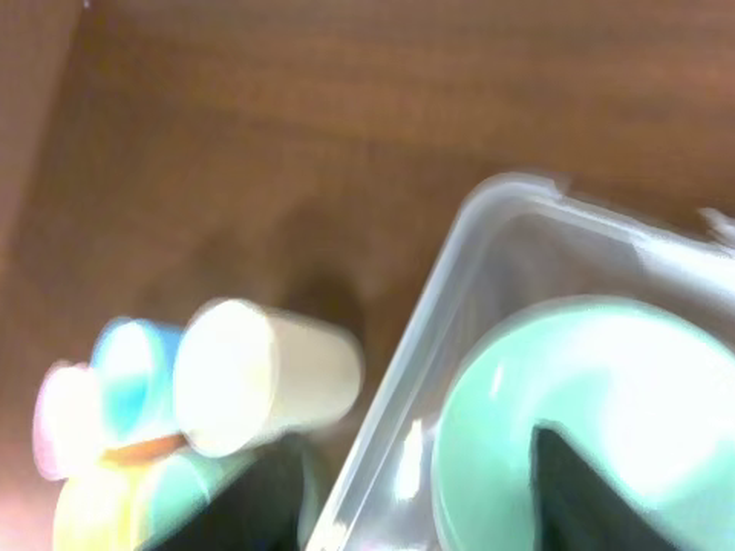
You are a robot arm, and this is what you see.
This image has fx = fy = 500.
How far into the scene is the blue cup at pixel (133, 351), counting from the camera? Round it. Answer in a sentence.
Along the camera's viewing axis, the blue cup at pixel (133, 351) is 33 cm out.

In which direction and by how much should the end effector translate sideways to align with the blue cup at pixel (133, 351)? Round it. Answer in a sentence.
The off-center distance of the blue cup at pixel (133, 351) from the gripper centerline is 19 cm left.

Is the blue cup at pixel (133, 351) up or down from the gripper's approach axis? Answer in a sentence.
In the end effector's frame, pointing straight at the blue cup at pixel (133, 351) requires the gripper to move down.

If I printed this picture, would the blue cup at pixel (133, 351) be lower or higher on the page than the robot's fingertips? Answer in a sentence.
The blue cup at pixel (133, 351) is higher in the picture.

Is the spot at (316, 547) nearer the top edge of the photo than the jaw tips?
No.

